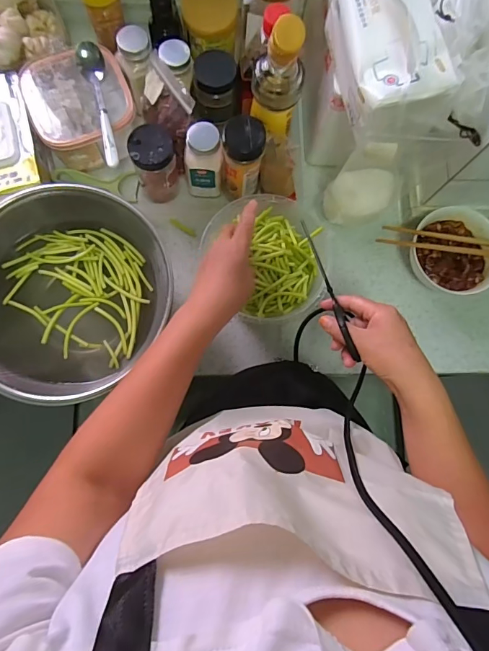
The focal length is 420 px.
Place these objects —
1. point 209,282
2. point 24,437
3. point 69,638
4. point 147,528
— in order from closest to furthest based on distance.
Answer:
point 69,638 → point 147,528 → point 209,282 → point 24,437

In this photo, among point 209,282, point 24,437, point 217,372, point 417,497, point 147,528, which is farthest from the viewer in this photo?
point 24,437

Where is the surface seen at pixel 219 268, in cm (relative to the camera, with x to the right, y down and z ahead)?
(-2.7, -6.1, 43.8)

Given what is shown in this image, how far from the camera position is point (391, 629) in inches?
7.88

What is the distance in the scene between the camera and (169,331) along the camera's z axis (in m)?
0.407

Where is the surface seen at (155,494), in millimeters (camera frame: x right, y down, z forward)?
(-60, 113, 278)

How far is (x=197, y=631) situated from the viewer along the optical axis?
0.184 metres

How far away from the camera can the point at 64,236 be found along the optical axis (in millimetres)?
541

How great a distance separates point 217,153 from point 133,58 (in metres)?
0.180

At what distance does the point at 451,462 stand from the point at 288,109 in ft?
1.418

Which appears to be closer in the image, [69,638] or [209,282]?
[69,638]

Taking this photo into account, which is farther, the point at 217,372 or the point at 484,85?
the point at 217,372

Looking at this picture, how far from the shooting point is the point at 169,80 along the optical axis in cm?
52.0

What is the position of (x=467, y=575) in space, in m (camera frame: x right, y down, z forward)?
(0.119, 0.134, 0.227)

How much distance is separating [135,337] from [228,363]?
5.62 inches

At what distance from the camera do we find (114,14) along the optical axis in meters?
0.552

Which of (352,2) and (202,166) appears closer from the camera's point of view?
(352,2)

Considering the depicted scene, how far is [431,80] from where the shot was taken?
0.418 meters

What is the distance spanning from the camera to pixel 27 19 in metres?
0.597

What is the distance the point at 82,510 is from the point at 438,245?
55.3 centimetres

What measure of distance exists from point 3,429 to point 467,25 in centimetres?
87.4

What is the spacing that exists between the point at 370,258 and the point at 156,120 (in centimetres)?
36.7

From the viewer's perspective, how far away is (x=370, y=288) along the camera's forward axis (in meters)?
0.633
